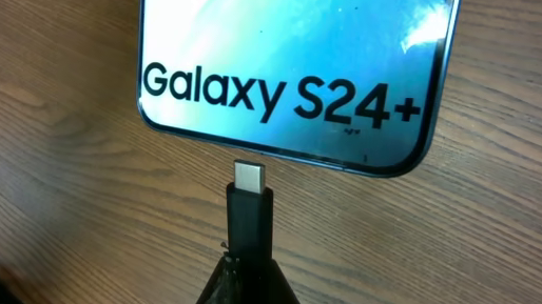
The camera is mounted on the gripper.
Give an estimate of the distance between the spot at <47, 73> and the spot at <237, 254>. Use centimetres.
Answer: 38.6 centimetres
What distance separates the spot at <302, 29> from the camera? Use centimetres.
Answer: 7.3 centimetres
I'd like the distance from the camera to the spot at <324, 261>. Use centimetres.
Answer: 26.1 centimetres
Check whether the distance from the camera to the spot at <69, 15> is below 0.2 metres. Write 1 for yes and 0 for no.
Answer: 0
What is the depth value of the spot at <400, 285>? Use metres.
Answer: 0.243 metres
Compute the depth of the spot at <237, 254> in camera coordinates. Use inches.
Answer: 3.4 inches
